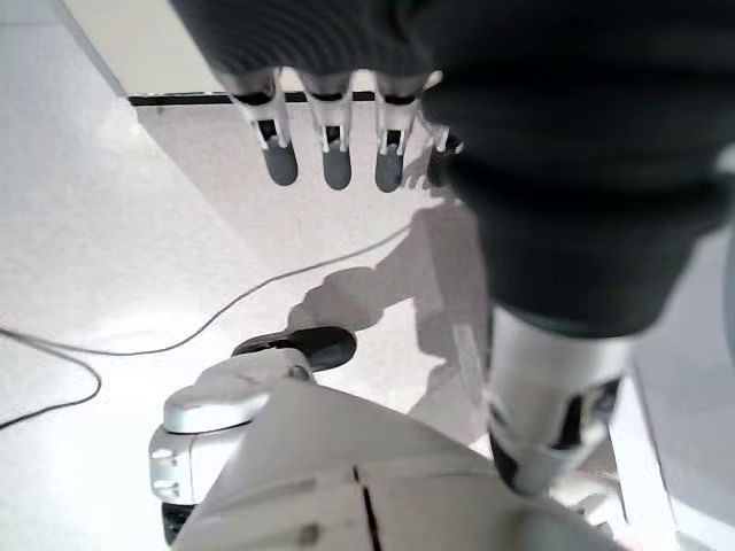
Operator: Relative to the camera, is the surface at (410, 380) nearer than the surface at (636, 403)? (yes/no)
Robot: No
Operator: Could you work out the distance between the surface at (288, 302) and the surface at (410, 380)? Roughly is fine. Say it as you would aloud.
Robot: Twenty-six centimetres
Operator: depth from camera for the surface at (227, 246)
Roughly is fine. Say it as you would aloud.
Robot: Sixty-one centimetres
Operator: Tell me if the surface at (151, 382) is nearer to the camera than 30 centimetres. (yes/no)
Robot: No
Operator: What depth does the camera see the surface at (281, 256) at? Roughly is fine. Say it as you would aloud.
Robot: Sixty-three centimetres
Operator: Tell me the distance between the camera and the surface at (288, 302). Roughly is fine. Say it as you would aloud.
Robot: Sixty-two centimetres
